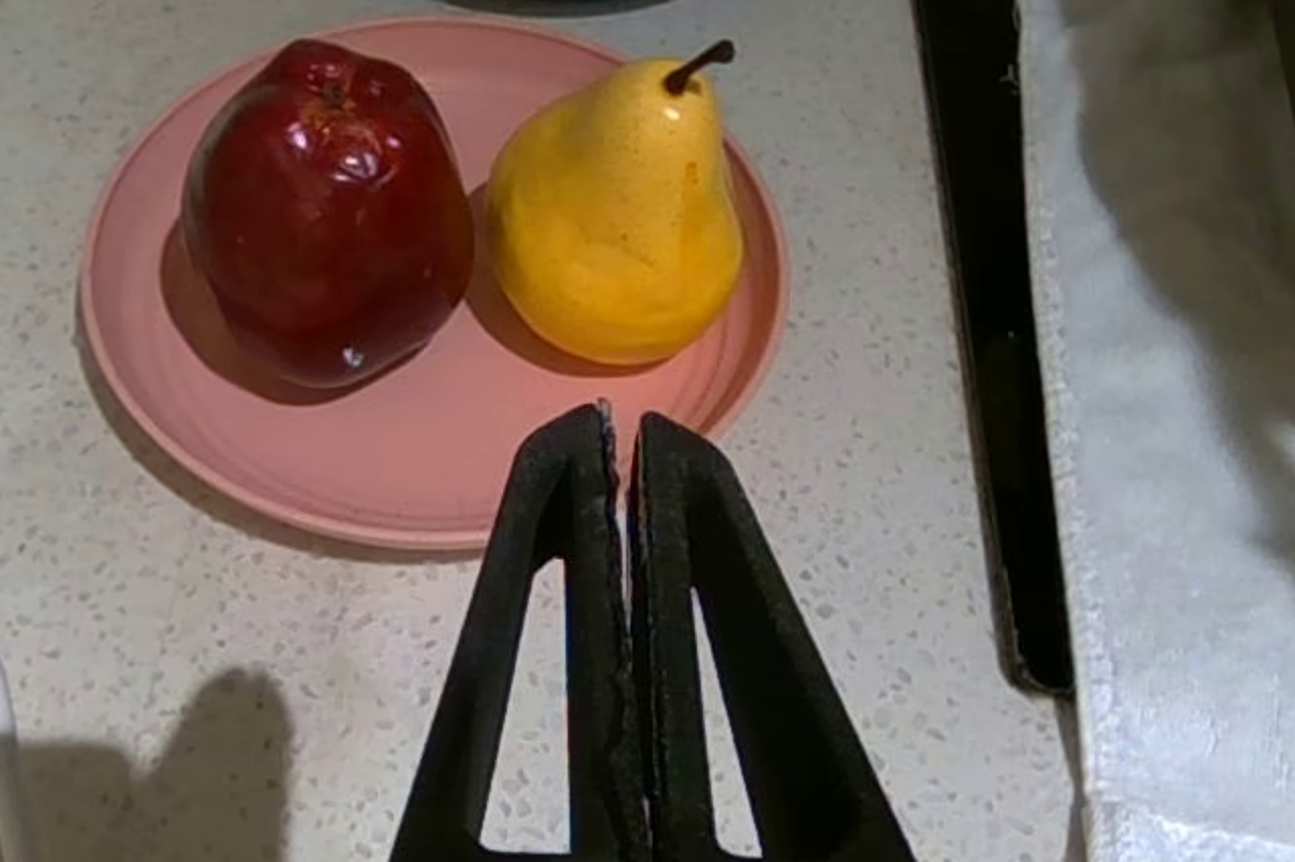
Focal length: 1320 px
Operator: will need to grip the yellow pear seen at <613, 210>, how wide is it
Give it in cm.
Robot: It's about 6.4 cm across.
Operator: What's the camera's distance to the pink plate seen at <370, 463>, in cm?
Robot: I'd estimate 36.1 cm.
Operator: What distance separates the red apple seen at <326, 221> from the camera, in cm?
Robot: It's roughly 31.3 cm from the lens.
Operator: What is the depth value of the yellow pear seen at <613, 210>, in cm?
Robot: 33.3 cm from the camera.
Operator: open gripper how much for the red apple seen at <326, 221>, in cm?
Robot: Looks like 7.0 cm.
